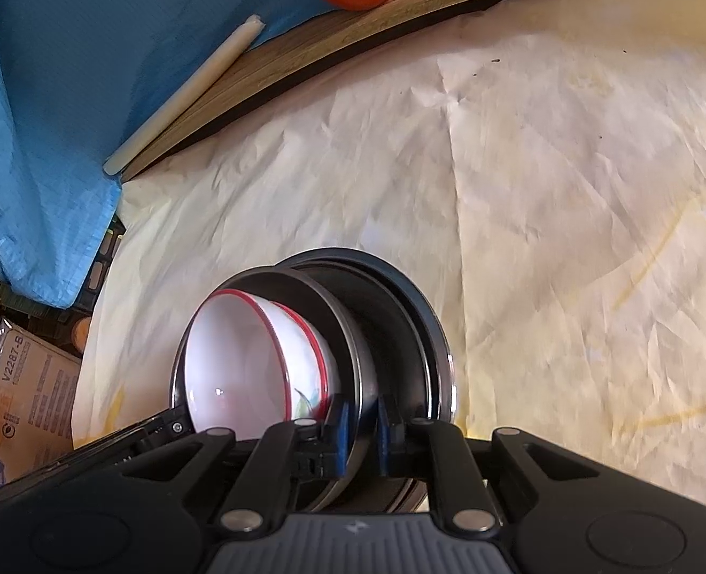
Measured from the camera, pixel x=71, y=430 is 35.0cm away.
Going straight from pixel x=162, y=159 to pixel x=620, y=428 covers 46.9cm.
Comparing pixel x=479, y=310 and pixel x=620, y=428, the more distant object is pixel x=479, y=310.
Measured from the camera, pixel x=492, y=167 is 21.3cm away.
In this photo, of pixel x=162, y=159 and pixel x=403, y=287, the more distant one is pixel x=162, y=159.
